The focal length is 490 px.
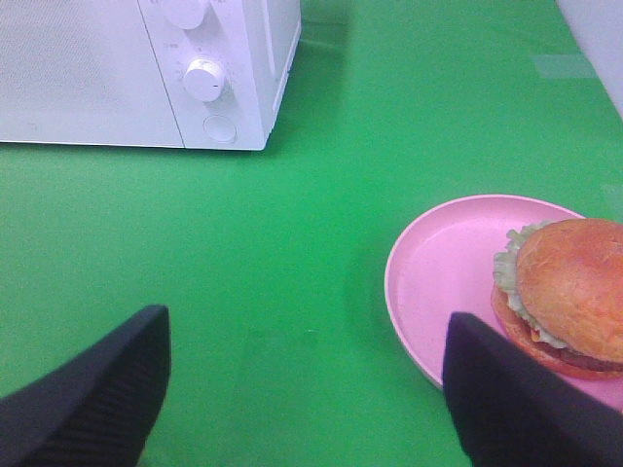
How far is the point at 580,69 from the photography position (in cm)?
61.8

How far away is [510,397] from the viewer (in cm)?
9.4

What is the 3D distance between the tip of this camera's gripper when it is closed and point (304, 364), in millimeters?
273

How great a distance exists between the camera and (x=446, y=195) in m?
0.490

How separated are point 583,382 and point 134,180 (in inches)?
17.87

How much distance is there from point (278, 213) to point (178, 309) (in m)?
0.134

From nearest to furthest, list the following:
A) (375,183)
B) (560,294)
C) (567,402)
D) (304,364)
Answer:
(567,402)
(560,294)
(304,364)
(375,183)

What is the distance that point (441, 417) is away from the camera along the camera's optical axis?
1.140ft

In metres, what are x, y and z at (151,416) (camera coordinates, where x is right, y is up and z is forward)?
(-0.035, -0.043, 0.106)

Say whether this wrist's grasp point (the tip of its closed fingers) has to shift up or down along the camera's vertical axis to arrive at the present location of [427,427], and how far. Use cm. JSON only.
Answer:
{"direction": "down", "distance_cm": 11.7}

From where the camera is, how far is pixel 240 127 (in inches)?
19.94

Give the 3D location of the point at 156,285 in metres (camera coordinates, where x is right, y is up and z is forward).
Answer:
(-0.139, -0.063, 0.438)

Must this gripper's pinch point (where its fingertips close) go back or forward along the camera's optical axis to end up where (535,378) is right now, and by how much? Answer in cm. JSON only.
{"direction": "back", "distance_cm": 2.9}

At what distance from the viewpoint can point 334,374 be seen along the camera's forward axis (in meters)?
0.374

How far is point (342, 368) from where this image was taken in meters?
0.376

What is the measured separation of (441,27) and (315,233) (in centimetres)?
41.5

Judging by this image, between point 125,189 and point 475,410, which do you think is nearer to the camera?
point 475,410

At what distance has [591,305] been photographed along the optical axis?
0.994ft

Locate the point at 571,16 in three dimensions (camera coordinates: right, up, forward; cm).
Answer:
(35.9, 27.5, 67.8)

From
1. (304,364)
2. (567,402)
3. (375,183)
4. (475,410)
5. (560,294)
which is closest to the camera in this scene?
(567,402)

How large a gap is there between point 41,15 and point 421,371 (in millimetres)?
437

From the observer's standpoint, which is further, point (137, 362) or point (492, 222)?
point (492, 222)

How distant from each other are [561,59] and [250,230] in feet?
1.533

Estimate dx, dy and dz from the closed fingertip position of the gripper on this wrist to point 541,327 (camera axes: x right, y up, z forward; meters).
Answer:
(0.154, -0.044, 0.209)

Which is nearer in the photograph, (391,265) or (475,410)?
(475,410)

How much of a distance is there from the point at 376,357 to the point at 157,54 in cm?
32.9

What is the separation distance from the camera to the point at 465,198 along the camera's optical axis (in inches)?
17.54
